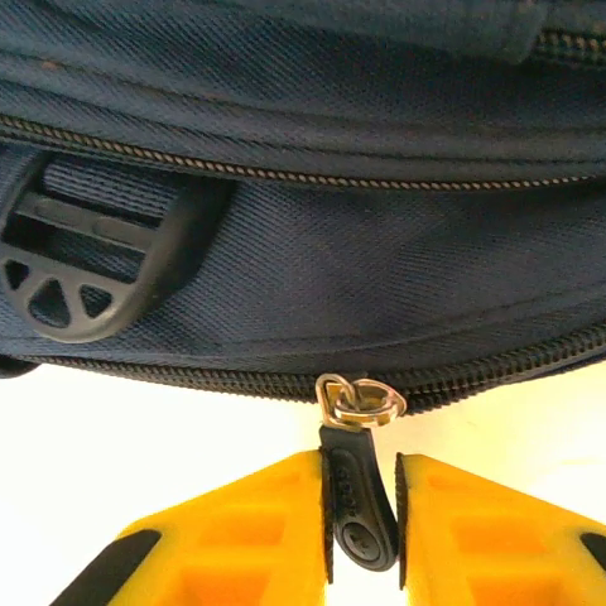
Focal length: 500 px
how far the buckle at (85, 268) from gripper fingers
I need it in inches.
About 2.5 inches.
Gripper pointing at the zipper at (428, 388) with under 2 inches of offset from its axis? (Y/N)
Y
